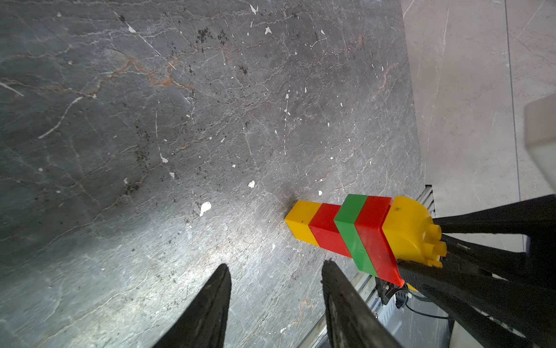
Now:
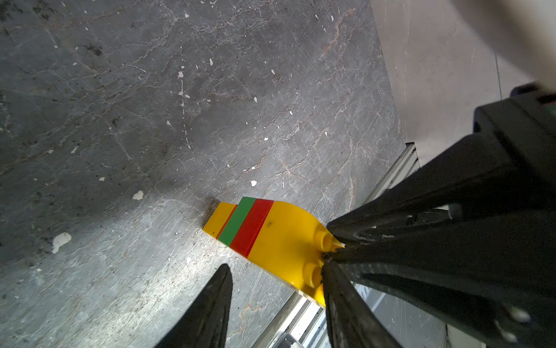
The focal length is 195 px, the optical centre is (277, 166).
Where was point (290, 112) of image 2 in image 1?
[349, 139]
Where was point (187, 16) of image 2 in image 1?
[296, 53]
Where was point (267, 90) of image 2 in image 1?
[336, 118]
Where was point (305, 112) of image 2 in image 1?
[358, 141]
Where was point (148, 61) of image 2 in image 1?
[270, 83]
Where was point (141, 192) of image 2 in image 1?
[253, 182]
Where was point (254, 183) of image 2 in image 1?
[320, 192]
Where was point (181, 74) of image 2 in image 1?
[287, 96]
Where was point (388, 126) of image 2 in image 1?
[413, 166]
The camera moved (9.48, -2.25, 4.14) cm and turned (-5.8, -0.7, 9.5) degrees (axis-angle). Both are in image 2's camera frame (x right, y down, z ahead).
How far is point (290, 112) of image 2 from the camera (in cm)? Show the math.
In image 1: (349, 139)
Lens distortion: small
With the camera's turn undone = (349, 139) rotated by (5.8, 0.7, -9.5) degrees = (346, 106)
Shift in x = 346 - 290 = 56 px
Pixels from centre = 346 - 277 = 69 px
Depth = (focal length * move right - pixels from centre * move ahead) / shift = (195 * 9.48 - 69 * 4.14) / 56 = (1848.6 - 285.66) / 56 = 1562.94 / 56 = 27.9 cm
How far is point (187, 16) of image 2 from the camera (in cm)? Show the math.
In image 1: (296, 53)
Lens distortion: small, but non-square pixels can throw off triangulation
Depth by eye ≈ 19.9 cm
